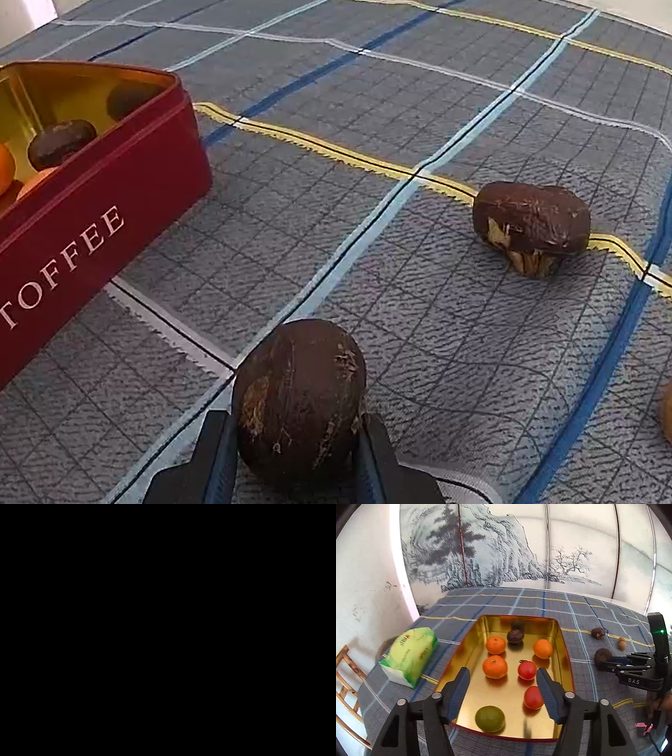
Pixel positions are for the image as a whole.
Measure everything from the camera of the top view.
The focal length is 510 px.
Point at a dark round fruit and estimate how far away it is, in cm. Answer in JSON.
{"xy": [299, 401], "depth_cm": 10.7}
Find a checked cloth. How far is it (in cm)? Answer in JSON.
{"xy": [455, 83], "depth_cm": 25.9}
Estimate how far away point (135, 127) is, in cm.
17.3
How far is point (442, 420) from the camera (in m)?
0.123
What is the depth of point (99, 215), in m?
0.172
